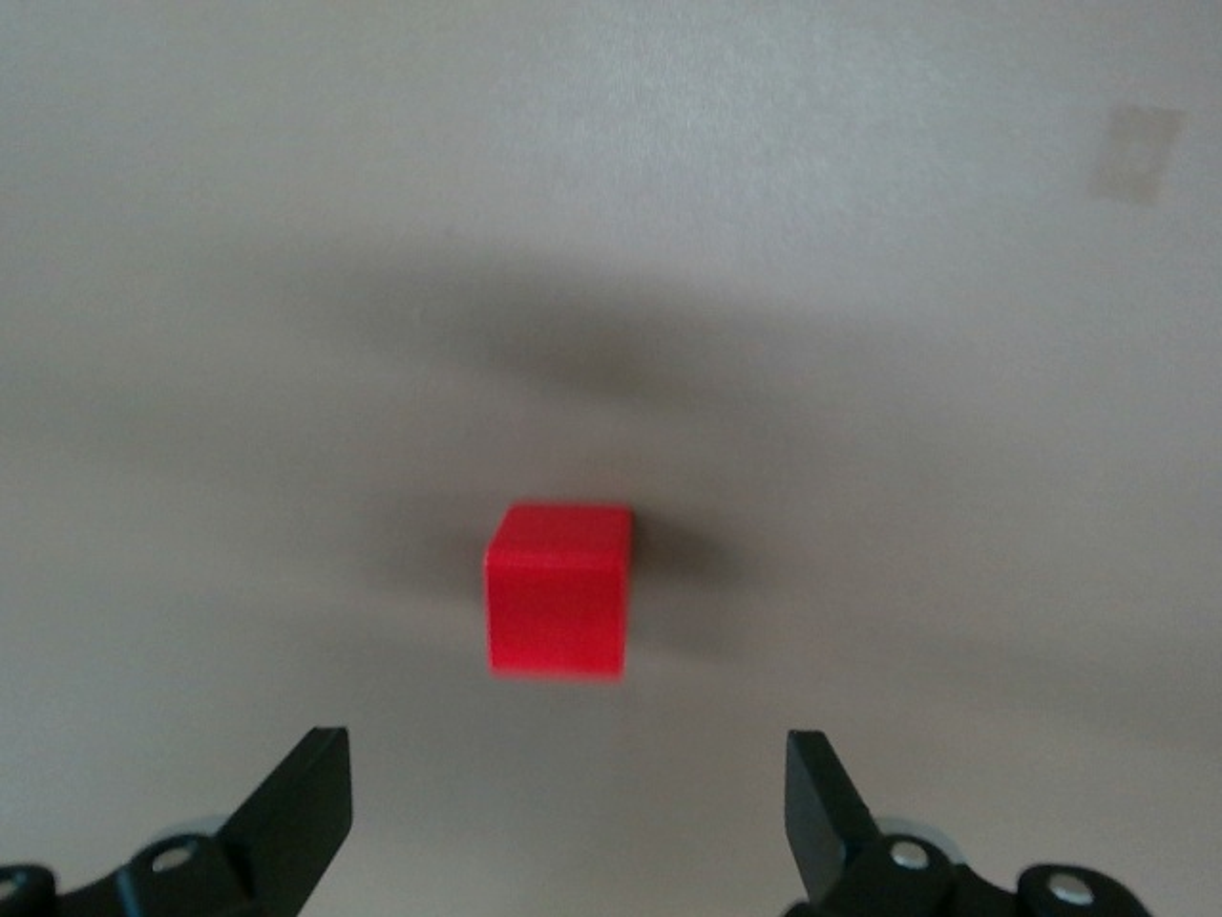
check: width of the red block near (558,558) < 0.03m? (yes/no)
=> No.
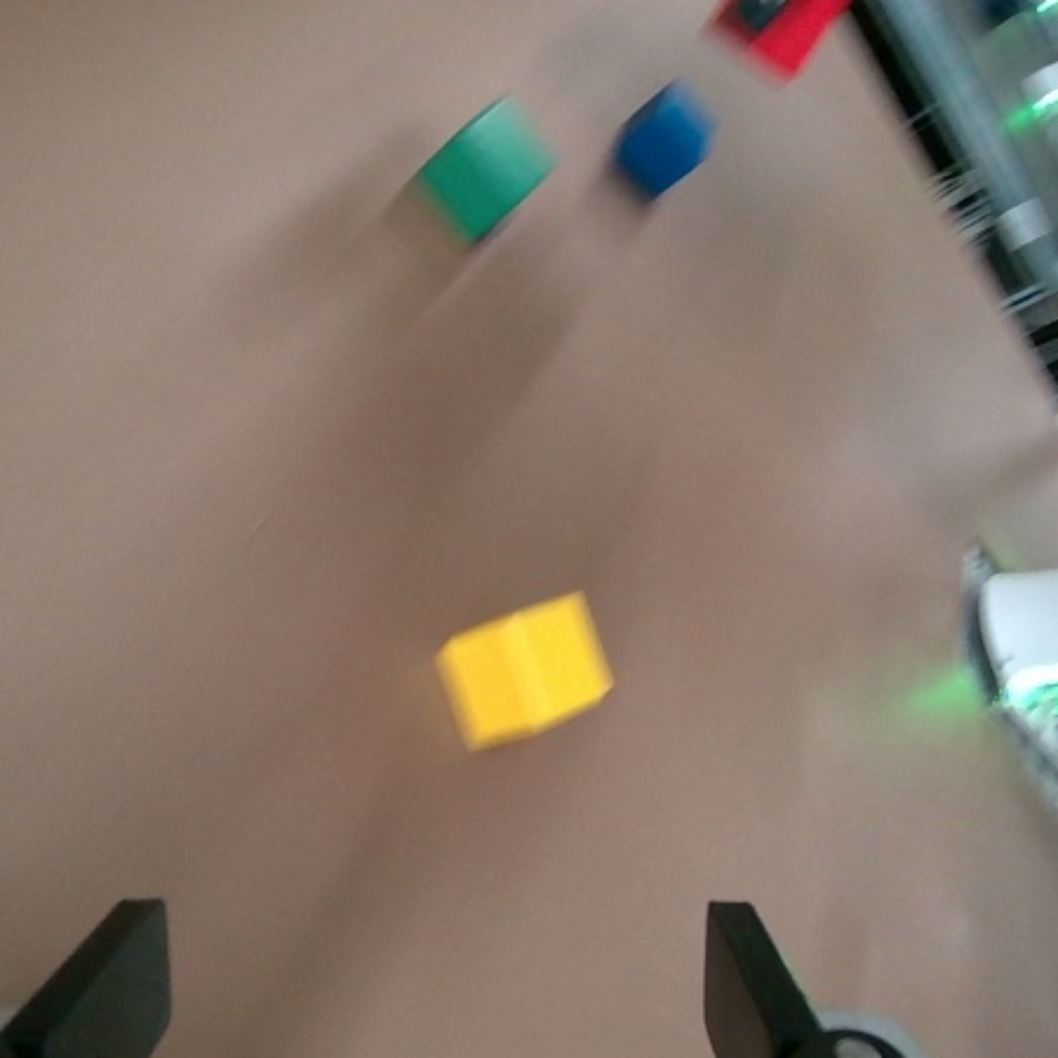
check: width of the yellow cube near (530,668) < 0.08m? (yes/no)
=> Yes.
